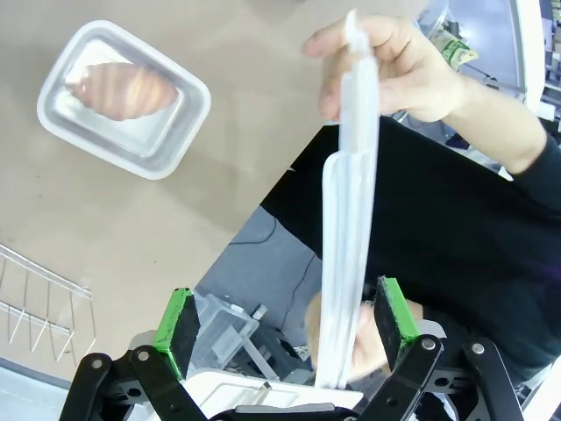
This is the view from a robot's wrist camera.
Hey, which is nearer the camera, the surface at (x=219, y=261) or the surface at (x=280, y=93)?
The surface at (x=280, y=93)
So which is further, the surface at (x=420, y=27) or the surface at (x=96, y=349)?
The surface at (x=420, y=27)
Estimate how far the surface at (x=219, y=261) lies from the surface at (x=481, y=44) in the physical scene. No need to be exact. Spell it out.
One hundred thirteen inches
